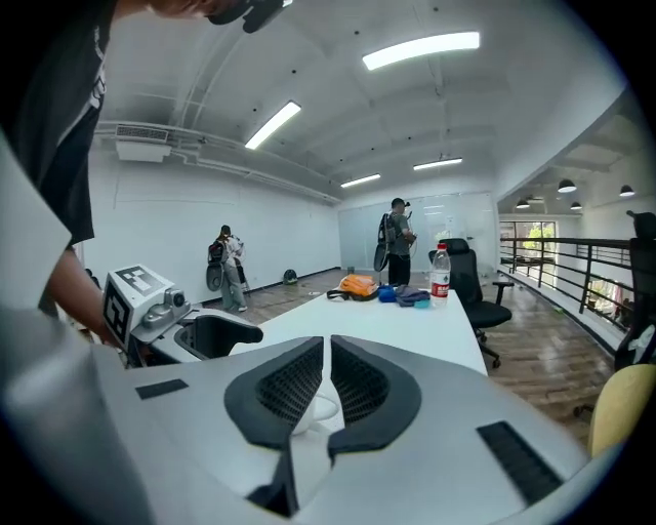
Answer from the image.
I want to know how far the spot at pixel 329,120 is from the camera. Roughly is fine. Approximately 2.8 metres
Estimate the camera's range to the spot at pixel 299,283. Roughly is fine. Approximately 4.4 metres
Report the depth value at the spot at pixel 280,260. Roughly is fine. Approximately 4.3 metres
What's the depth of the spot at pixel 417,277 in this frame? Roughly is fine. Approximately 4.1 metres
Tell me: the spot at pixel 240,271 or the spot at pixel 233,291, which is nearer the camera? The spot at pixel 233,291
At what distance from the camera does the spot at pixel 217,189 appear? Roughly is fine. Approximately 3.0 metres
